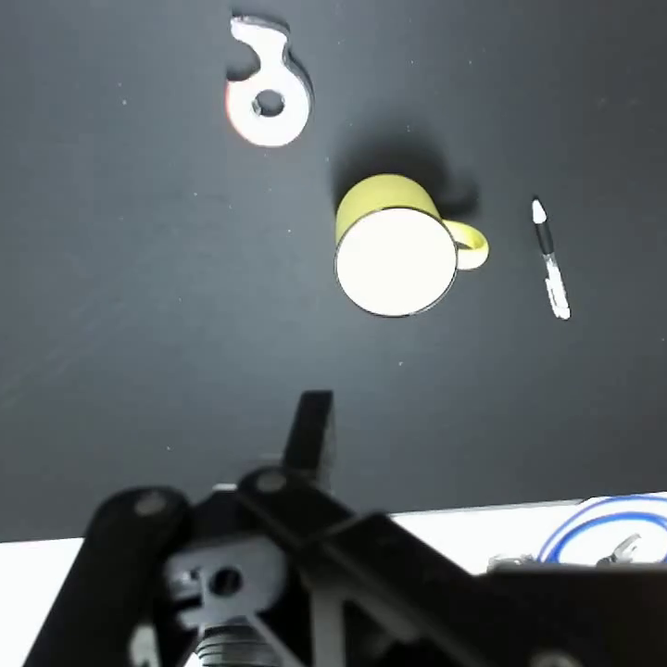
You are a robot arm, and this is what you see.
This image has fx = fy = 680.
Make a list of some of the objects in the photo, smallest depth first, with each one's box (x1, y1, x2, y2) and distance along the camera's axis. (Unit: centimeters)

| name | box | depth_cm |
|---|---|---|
| white bottle opener | [225, 17, 311, 147] | 49.6 |
| yellow mug | [335, 174, 488, 317] | 51.3 |
| pen | [532, 197, 571, 320] | 64.4 |

